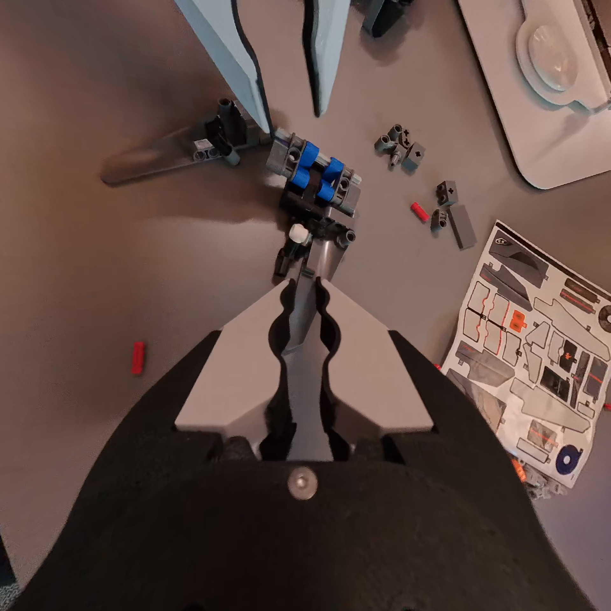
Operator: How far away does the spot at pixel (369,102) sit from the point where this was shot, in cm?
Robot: 18.8cm
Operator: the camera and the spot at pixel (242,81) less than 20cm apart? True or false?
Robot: True
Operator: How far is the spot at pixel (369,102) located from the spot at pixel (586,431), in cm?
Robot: 30.4cm
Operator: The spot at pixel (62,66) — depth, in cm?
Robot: 13.3cm
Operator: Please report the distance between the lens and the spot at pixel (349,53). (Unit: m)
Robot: 0.187m
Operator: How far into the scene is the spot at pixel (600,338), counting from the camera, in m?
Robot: 0.216m
